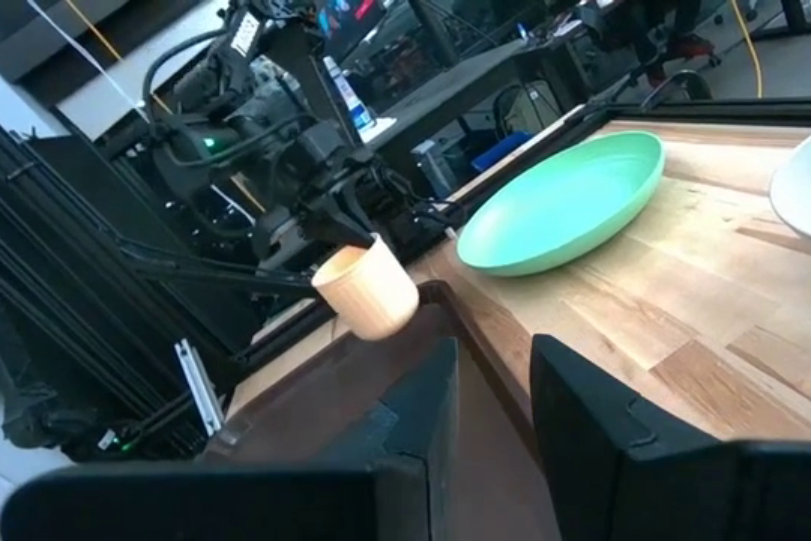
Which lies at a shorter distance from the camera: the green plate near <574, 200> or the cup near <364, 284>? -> the cup
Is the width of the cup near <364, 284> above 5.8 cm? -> yes
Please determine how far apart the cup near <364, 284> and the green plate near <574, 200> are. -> 28.4 cm
